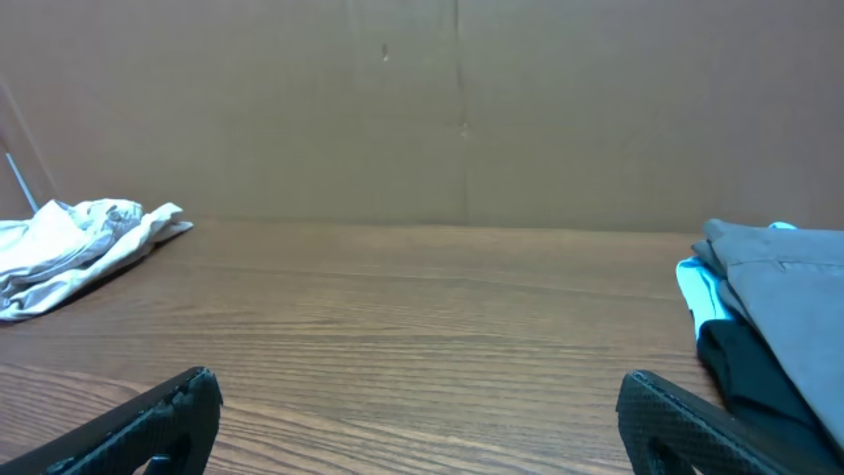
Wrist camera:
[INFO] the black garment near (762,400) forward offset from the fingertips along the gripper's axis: 0.138m
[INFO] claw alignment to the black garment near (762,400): 0.226m to the right; 0.143m down
